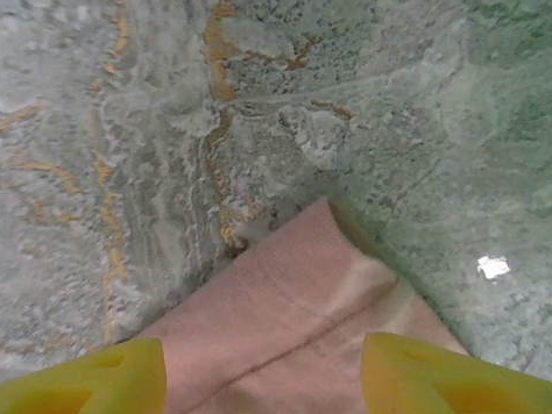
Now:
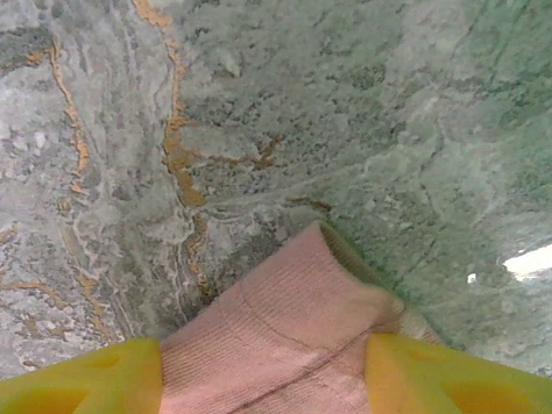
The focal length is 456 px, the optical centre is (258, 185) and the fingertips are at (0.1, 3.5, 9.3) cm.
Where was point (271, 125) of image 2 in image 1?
[311, 26]
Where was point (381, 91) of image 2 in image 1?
[416, 6]
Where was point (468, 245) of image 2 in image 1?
[469, 167]
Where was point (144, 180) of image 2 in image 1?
[179, 68]
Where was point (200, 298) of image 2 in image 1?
[212, 196]
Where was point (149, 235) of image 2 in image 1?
[174, 125]
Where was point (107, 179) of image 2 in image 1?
[143, 63]
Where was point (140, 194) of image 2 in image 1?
[172, 82]
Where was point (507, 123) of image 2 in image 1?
[521, 52]
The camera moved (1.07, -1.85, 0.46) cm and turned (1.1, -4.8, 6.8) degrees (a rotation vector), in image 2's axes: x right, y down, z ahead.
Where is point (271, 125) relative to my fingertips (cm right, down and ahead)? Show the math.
In image 1: (311, 26)
Lens distortion: small
Without the rotation = (311, 26) rotated by (-1.1, 4.8, -6.8) degrees = (331, 27)
Parallax in y = 27 - 125 = -98 px
Pixels from centre = 27 - 185 = -158 px
Depth = (focal length * move down - pixels from centre * move ahead) / parallax = (456 * (-1.85) - (-158) * 0.46) / (-98) = (-843.6 - (-72.68)) / (-98) = -770.92 / (-98) = 7.9 cm
Right of the camera = (x - centre x) * depth / focal length = (271 - 258) * 7.9 / 456 = 0.2 cm
Down from the camera = (y - centre y) * depth / focal length = (125 - 185) * 7.9 / 456 = -1.0 cm
Offset = (right, down, depth) - fingertips = (0.2, -1.0, 7.9) - (0.1, 3.5, 9.3) = (0.1, -4.5, -1.4) cm
Is that point where the fingertips would close? no
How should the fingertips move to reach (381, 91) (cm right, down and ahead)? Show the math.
In image 1: (416, 6)
Lens distortion: small
Without the rotation = (416, 6) rotated by (-1.1, 4.8, -6.8) degrees = (436, -9)
Parallax in y = -9 - 91 = -100 px
Pixels from centre = -9 - 185 = -194 px
Depth = (focal length * move down - pixels from centre * move ahead) / parallax = (456 * (-1.85) - (-194) * 0.46) / (-100) = (-843.6 - (-89.24)) / (-100) = -754.36 / (-100) = 7.5 cm
Right of the camera = (x - centre x) * depth / focal length = (381 - 258) * 7.5 / 456 = 2.0 cm
Down from the camera = (y - centre y) * depth / focal length = (91 - 185) * 7.5 / 456 = -1.5 cm
Offset = (right, down, depth) - fingertips = (2.0, -1.5, 7.5) - (0.1, 3.5, 9.3) = (1.9, -5.0, -1.8) cm
Is that point where the fingertips would close? no
